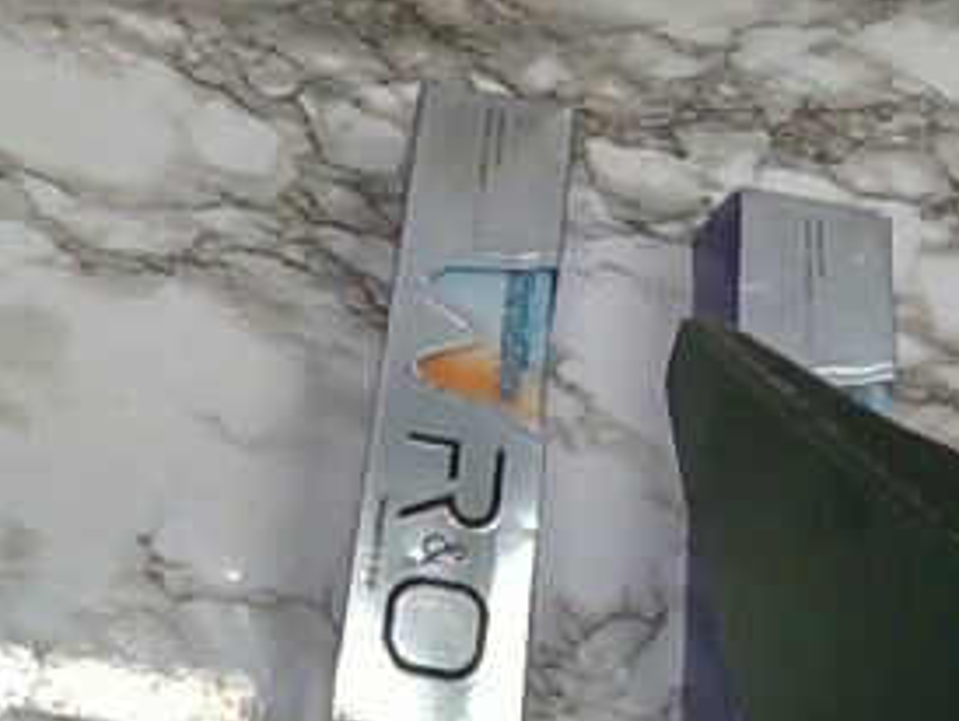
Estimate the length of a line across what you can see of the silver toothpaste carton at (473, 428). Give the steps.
Physical span ≈ 4.5 cm
Endpoints: (377, 416), (544, 437)
Apparent span = √((544 − 377)² + (437 − 416)²) = 168 px
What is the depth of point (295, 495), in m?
0.39
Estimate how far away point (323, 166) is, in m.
0.44
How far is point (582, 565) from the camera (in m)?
0.39
